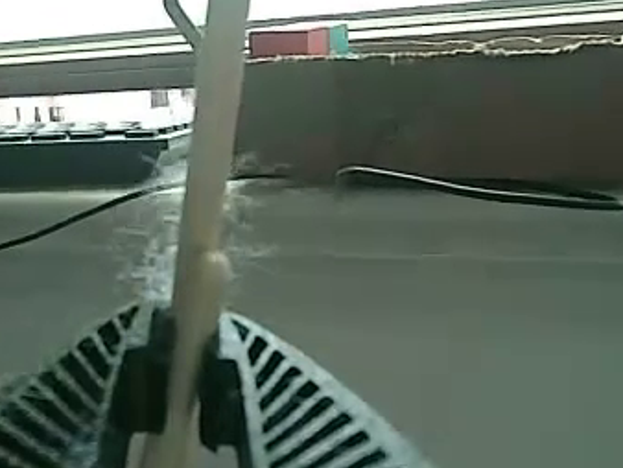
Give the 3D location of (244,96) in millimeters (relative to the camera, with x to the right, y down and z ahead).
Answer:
(-29, -60, 356)

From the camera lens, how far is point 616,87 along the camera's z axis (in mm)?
307

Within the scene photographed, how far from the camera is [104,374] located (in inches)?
4.33

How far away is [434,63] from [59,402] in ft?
0.826

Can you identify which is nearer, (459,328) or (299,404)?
(299,404)

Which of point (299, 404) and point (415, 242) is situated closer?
point (299, 404)

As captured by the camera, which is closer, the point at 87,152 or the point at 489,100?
the point at 489,100

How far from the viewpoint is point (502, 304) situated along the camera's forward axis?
1.219 feet

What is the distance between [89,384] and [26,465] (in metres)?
0.016

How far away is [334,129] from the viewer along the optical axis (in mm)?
351

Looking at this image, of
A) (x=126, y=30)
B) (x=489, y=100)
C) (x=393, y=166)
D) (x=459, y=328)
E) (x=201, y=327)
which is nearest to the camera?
(x=201, y=327)

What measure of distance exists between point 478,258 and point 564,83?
8.5 centimetres

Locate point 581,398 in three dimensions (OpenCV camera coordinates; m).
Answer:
(0.115, 0.070, 0.375)

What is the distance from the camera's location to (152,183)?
38.6 centimetres

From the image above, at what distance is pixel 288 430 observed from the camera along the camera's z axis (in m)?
0.102

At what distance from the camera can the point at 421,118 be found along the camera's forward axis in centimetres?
33.7

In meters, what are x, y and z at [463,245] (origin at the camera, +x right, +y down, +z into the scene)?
(0.063, 0.005, 0.355)

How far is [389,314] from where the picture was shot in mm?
386

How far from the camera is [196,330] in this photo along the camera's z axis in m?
0.126

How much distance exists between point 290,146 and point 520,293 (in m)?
0.117

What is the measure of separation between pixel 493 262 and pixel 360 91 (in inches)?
3.66

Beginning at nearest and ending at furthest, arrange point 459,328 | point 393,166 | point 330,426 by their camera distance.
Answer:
point 330,426
point 393,166
point 459,328

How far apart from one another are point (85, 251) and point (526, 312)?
0.213 meters
